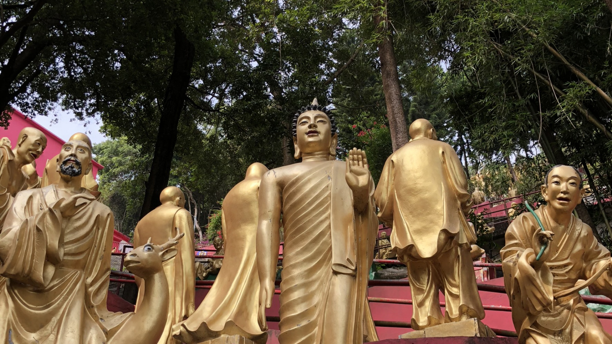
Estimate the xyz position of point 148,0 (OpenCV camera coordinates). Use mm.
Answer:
(-2286, -2495, 9594)

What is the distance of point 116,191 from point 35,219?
2152 cm

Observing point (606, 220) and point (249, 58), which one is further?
point (249, 58)

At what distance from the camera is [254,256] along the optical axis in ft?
18.9

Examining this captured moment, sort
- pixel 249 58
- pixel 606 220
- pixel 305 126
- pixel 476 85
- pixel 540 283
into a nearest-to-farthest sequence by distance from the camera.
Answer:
pixel 540 283 → pixel 305 126 → pixel 606 220 → pixel 476 85 → pixel 249 58

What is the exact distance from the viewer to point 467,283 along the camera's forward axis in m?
4.98

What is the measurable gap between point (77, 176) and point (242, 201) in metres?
1.45

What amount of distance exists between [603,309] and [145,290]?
508 centimetres

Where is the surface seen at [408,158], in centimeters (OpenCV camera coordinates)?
(83, -11, 536)

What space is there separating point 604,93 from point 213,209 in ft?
56.2

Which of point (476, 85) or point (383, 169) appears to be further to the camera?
point (476, 85)

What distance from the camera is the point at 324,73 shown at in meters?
12.4

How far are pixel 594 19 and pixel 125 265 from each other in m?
6.30

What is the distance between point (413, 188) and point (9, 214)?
122 inches

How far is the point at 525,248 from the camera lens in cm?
475

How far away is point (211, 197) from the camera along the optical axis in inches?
758

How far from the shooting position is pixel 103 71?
36.1 ft

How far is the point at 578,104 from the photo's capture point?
7980mm

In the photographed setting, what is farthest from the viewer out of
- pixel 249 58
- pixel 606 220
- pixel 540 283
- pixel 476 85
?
pixel 249 58

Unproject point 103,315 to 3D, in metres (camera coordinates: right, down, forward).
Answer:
(-1.48, 1.05, 4.81)

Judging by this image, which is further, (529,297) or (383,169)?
(383,169)

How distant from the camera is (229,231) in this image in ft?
19.5

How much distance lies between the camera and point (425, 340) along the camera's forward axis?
460cm
